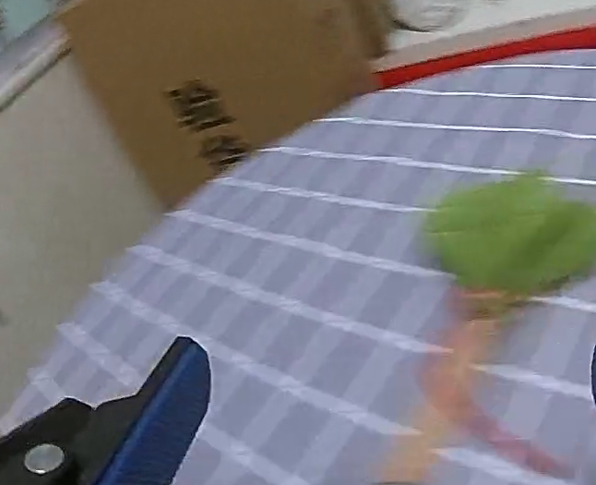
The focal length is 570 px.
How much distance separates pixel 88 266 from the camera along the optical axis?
1.043 metres

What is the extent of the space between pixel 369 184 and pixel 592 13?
1.035 metres

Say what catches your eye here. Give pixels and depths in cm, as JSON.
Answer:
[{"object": "strips", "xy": [444, 404], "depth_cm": 20.6}]

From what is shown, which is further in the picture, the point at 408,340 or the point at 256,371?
the point at 256,371

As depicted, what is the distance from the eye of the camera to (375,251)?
288 millimetres

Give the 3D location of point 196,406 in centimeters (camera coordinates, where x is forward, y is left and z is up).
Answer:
(10.7, 2.1, -3.2)

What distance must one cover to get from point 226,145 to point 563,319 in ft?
2.985

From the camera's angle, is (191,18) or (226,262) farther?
(191,18)

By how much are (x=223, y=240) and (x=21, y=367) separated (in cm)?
70.8

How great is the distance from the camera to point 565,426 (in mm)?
176

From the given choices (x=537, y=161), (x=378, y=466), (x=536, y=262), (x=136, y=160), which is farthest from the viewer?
(x=136, y=160)

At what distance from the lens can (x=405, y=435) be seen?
0.204 meters

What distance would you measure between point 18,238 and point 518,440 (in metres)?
0.919

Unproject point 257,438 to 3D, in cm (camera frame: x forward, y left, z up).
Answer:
(23.4, 1.9, -8.3)

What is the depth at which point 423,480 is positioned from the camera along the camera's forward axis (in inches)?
7.37

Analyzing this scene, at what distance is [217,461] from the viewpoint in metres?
0.233

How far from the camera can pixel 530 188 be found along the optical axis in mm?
233

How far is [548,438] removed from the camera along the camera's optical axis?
0.578 feet
